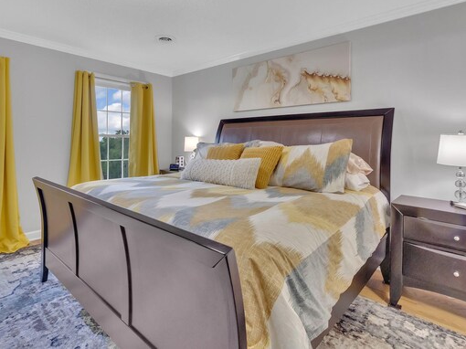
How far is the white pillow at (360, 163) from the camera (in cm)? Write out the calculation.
Edge pixels: (347, 169), (372, 169)
Actual span: about 22.0 cm
Span in the image = 372 - 347 = 25 px
Focal length: about 270 px
Depth = focal length * actual span / span in the image = 270 * 22.0 / 25 = 237.6 cm
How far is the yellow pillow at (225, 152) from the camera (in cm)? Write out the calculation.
Edge pixels: (207, 151), (242, 151)
Actual span: about 34.0 cm
Span in the image = 242 - 207 = 35 px
Depth = focal length * actual span / span in the image = 270 * 34.0 / 35 = 262.3 cm
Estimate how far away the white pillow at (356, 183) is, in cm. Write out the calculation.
Edge pixels: (344, 182), (370, 182)
Actual span: about 19.7 cm
Span in the image = 370 - 344 = 26 px
Depth = focal length * actual span / span in the image = 270 * 19.7 / 26 = 204.6 cm
